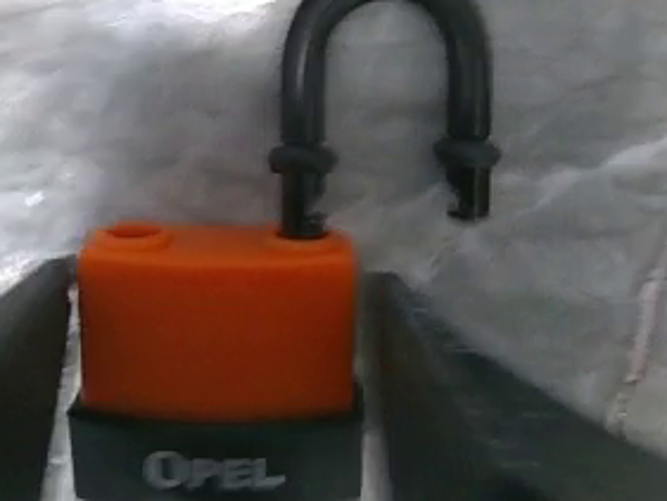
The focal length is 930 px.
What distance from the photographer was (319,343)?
0.139 metres

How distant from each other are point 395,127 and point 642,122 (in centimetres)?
3.8

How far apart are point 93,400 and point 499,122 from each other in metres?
0.076

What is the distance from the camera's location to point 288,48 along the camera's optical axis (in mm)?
139

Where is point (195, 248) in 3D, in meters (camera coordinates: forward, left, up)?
(0.140, 0.021, 0.000)

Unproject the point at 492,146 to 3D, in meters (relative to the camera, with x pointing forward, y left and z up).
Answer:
(0.145, -0.024, 0.016)

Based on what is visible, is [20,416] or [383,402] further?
[383,402]

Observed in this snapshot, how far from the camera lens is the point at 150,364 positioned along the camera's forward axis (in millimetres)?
138

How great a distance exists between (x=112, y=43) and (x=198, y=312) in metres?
0.045

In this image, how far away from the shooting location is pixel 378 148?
0.487 feet

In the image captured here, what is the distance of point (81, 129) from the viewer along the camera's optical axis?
5.81 inches

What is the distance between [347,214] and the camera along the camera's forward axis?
0.152 meters

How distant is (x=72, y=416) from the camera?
0.460ft

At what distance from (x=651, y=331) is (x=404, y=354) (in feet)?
0.177

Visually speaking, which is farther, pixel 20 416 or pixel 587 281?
pixel 587 281

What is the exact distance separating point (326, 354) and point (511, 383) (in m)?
0.043

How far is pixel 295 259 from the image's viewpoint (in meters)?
0.137

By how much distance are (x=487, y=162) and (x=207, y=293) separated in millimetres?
47

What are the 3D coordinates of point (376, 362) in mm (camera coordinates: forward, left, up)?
(155, -7, -18)

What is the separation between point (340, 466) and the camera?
5.63 inches
